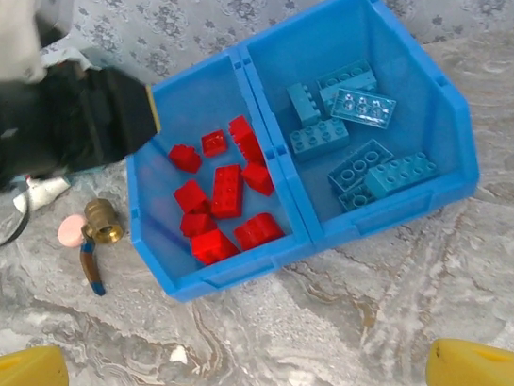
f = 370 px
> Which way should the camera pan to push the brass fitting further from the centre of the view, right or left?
right
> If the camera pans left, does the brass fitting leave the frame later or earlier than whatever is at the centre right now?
later
